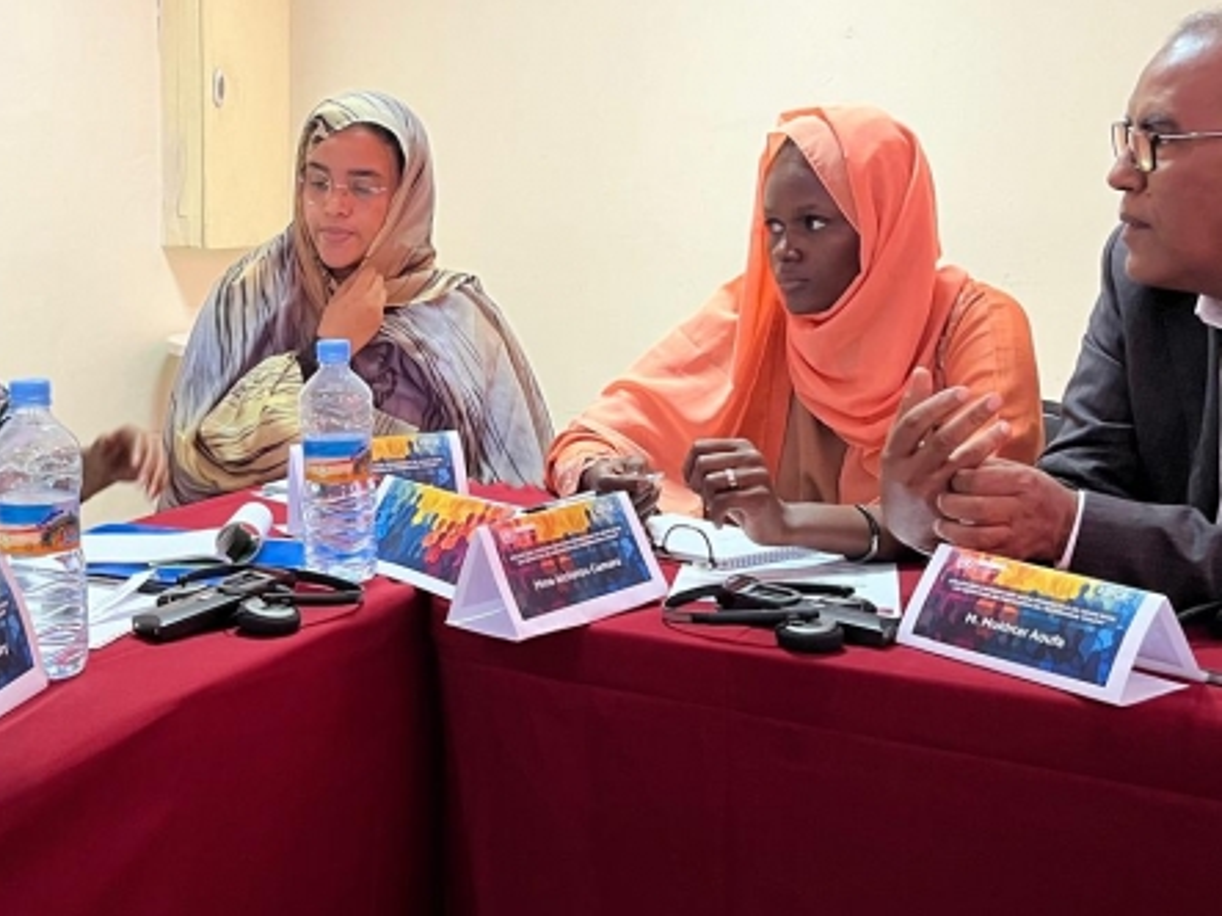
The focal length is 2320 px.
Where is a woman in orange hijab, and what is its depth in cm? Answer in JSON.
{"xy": [812, 351], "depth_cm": 230.1}
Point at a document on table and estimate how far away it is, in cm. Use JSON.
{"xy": [726, 547], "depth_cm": 203.1}
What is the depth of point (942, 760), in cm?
163.0
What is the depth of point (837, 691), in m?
1.665
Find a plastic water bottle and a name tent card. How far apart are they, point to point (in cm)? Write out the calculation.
Plastic water bottle: pixel (42, 522), depth ≈ 169.1 cm
Name tent card: pixel (1049, 627), depth ≈ 163.7 cm
Offset in the image plane ≈ 72.0 cm
Depth offset = 169.1 - 163.7 = 5.4 cm
Straight-line distance = sqrt(offset in the image plane^2 + depth offset^2) = sqrt(72.0^2 + 5.4^2) = 72.2 cm
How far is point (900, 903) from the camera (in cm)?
165.5
